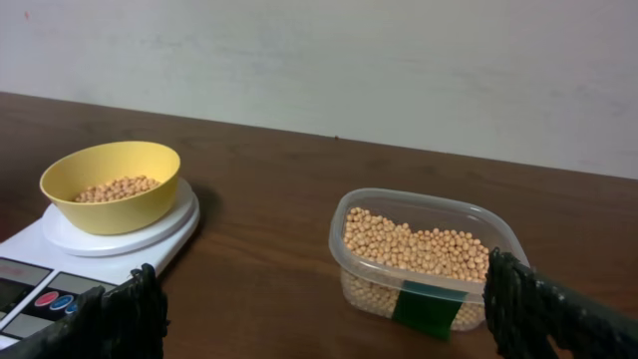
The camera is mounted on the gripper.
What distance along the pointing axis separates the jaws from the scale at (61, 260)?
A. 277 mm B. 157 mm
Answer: B.
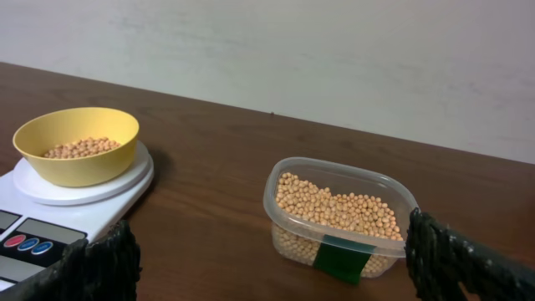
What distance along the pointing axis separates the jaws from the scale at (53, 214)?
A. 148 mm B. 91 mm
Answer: A.
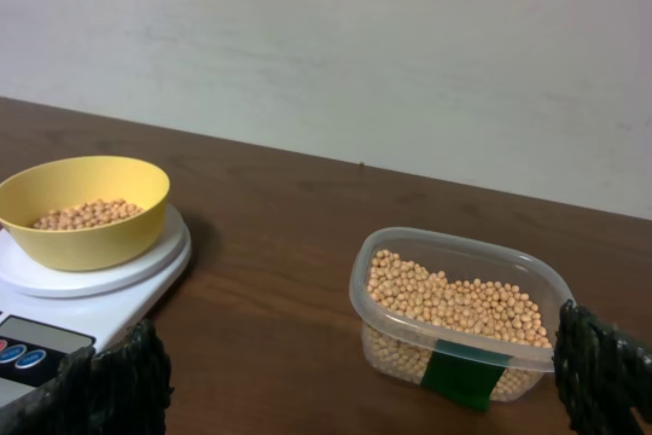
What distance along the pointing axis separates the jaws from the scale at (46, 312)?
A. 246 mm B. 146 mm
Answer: B.
